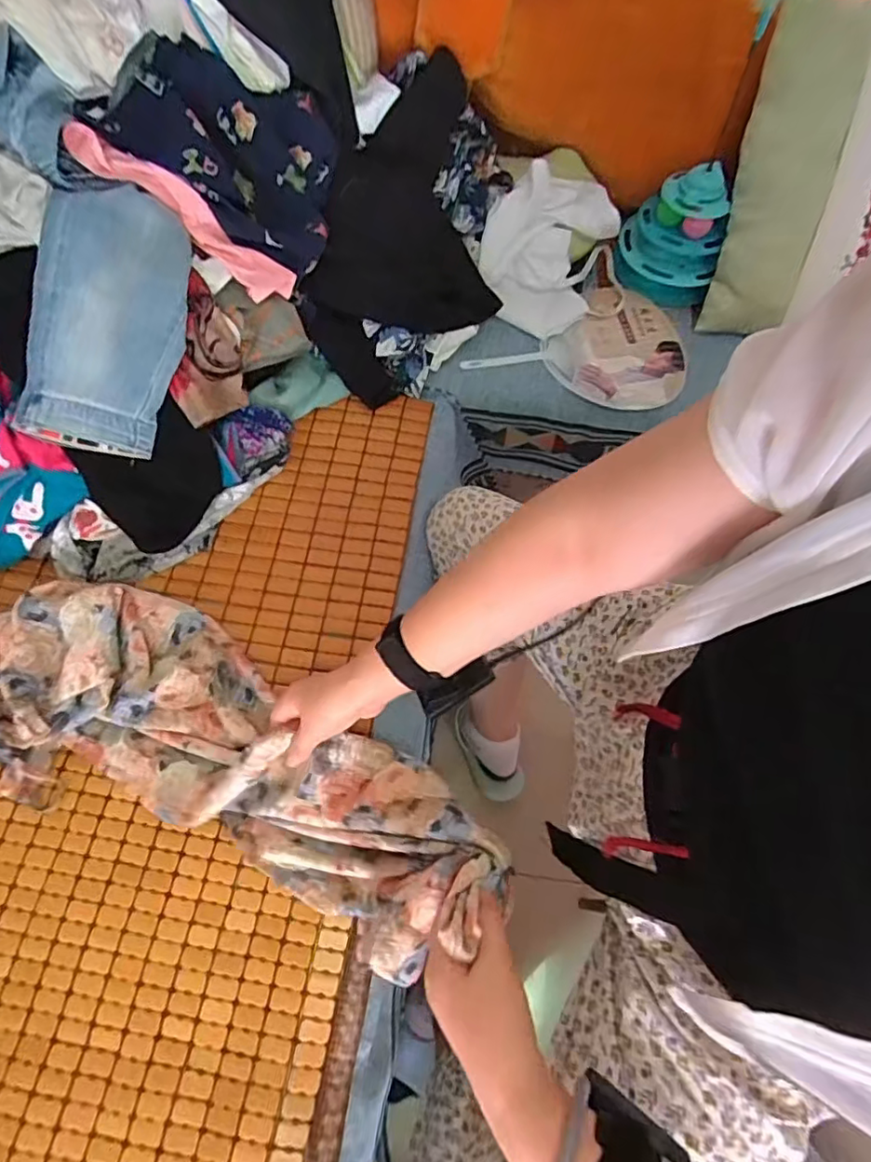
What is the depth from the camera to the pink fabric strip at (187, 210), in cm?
67.2
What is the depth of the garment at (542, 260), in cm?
90.0
